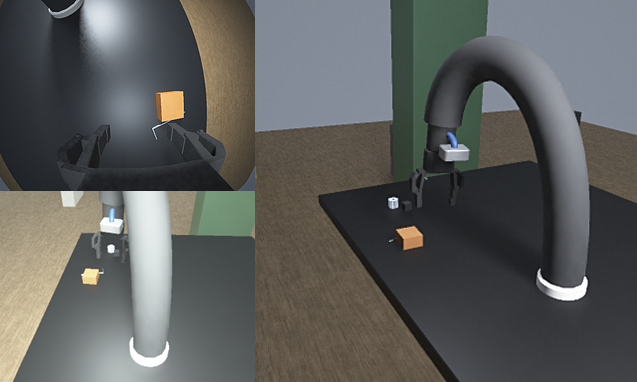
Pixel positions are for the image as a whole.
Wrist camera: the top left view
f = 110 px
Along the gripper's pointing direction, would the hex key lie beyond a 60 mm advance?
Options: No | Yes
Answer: Yes
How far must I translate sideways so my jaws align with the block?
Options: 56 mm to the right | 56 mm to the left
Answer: 56 mm to the right
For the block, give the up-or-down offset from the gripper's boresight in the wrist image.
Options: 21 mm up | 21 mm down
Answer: 21 mm up
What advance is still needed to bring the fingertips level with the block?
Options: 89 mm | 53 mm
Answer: 53 mm
